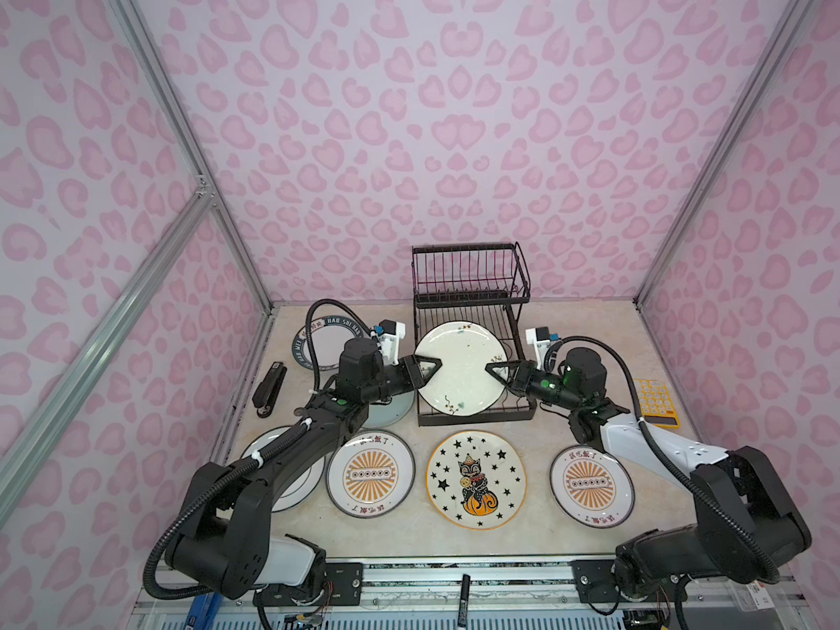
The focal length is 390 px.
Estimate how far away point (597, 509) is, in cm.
83.3
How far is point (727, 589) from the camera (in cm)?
73.8
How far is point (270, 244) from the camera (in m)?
1.101
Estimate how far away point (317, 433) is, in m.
0.563
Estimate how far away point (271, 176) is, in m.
0.953
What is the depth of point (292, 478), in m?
0.516
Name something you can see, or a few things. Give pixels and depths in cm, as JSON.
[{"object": "black stapler", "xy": [264, 398], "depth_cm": 96.9}, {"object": "aluminium base rail", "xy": [542, 592], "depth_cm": 73.9}, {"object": "cat pumpkin star plate", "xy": [477, 480], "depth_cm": 87.2}]
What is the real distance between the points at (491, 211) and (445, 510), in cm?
73.8
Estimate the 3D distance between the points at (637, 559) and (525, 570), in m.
0.221
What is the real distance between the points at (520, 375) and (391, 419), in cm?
35.0
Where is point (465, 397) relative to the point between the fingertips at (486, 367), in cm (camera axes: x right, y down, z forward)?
-4.6, 5.7, -2.5
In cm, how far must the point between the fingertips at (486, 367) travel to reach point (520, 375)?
7.9
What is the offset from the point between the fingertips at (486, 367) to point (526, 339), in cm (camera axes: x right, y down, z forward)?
7.7, -5.9, -2.6
